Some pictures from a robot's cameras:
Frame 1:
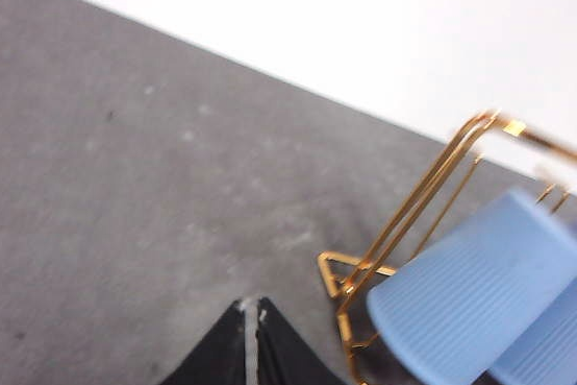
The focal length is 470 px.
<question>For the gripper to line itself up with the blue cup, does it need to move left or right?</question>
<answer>right</answer>
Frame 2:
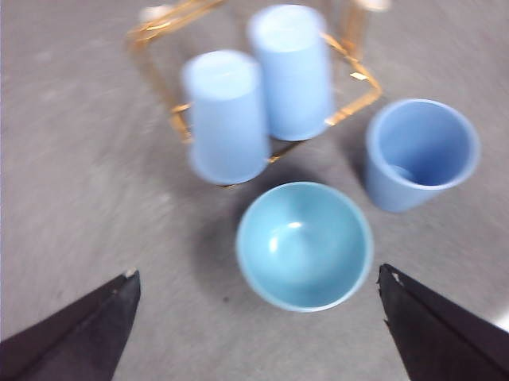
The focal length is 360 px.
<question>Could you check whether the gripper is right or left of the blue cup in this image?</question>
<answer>left</answer>
